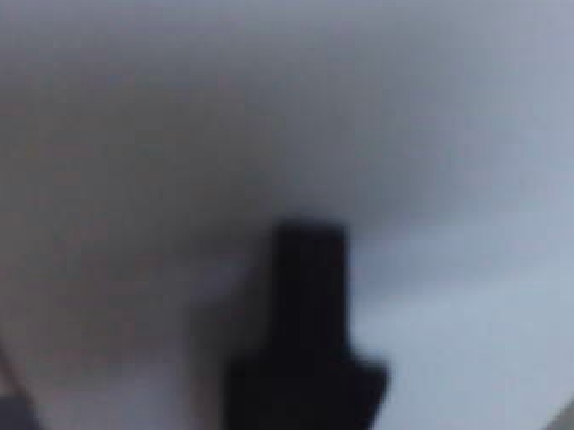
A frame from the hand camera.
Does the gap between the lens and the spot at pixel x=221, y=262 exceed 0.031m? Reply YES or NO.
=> YES
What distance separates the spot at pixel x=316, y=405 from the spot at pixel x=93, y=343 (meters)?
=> Roughly 0.025m.
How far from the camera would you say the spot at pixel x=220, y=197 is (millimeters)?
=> Approximately 68mm.
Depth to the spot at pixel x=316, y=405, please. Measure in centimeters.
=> The depth is 7.5cm.
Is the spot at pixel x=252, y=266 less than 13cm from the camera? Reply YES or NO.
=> YES
